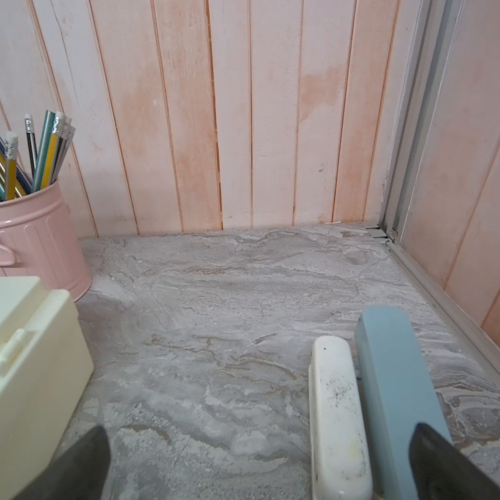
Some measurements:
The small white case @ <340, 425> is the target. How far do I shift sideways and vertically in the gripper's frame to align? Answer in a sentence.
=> You'd move 4.6 cm right and 7.7 cm down.
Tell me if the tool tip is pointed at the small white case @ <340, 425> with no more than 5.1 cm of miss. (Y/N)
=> N.
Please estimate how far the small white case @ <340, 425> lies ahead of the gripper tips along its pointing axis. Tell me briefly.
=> About 6.7 cm along the axis.
